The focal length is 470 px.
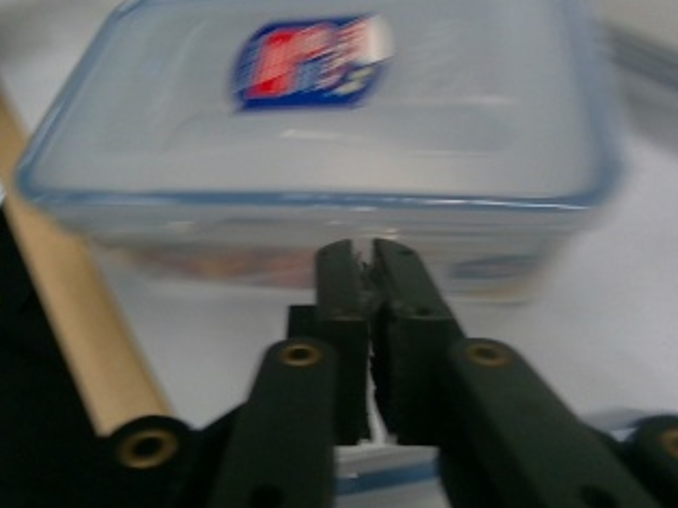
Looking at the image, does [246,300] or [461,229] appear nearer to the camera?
[461,229]

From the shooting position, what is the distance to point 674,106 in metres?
0.224

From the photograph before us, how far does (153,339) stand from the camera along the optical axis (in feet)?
0.651

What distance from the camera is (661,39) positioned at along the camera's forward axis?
24.8 centimetres

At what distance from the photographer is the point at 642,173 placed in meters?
0.207

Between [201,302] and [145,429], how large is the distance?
152mm

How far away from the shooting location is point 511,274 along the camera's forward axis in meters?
0.174

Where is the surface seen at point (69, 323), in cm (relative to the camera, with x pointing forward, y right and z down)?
(21.1, -12.4, 3.2)

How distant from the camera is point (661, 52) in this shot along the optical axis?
243 millimetres

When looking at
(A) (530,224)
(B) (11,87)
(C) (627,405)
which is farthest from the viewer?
(B) (11,87)

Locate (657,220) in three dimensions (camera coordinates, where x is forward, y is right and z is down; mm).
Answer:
(194, 130, -14)

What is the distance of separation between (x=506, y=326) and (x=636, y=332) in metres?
0.045

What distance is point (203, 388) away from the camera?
184 mm

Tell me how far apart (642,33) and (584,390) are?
0.200 metres

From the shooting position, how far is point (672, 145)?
21.3 cm

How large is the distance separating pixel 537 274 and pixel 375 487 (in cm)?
9.6

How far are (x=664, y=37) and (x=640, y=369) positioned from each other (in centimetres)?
18.5

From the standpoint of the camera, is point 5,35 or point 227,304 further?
point 5,35

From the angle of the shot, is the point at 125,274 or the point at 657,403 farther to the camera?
the point at 125,274

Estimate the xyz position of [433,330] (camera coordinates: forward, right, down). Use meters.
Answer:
(0.076, 0.015, 0.012)

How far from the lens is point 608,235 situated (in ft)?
0.636

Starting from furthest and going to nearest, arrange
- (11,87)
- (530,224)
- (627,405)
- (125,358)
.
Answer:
(11,87), (125,358), (627,405), (530,224)

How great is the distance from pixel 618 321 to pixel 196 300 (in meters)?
0.169
